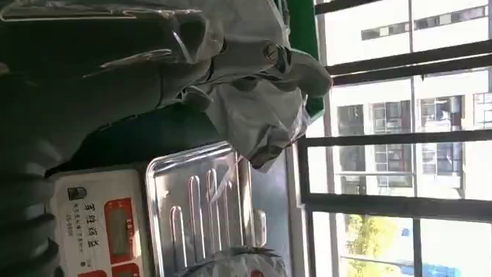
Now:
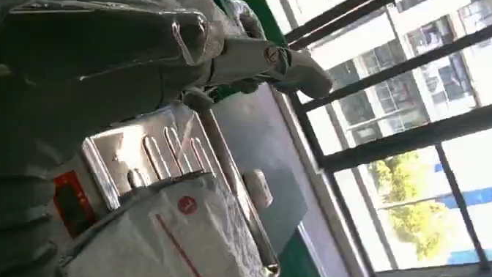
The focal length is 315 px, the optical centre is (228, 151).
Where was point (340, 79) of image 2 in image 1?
[346, 122]
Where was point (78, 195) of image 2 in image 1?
[127, 220]
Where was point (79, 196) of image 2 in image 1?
[128, 221]
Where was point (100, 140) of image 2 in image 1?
[160, 175]
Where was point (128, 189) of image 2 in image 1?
[167, 222]
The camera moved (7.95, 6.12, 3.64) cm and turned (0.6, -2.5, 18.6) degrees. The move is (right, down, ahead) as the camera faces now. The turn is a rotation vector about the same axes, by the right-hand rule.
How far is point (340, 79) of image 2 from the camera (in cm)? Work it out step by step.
In image 1: (346, 122)
Lens distortion: small
Corrected for the turn = (346, 122) rotated by (-0.6, 2.5, -18.6) degrees = (346, 86)
Disparity in y = 86 − 79 = 7 px, too small to triangulate
Depth by eye ≈ 255.2 cm
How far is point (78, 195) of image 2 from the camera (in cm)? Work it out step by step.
In image 1: (127, 220)
Lens distortion: small
Corrected for the turn = (127, 220) rotated by (-0.6, 2.5, -18.6) degrees = (169, 249)
Disparity in x = 169 − 78 = 91 px
Pixels from centre = 169 − 228 = -59 px
Depth = (focal length × move right − pixels from centre × move ahead) ÷ disparity = (315 × 7.95 − (-59) × 3.64) ÷ 91 = (2504.25 − (-214.76)) ÷ 91 = 2719.01 ÷ 91 = 29.9 cm
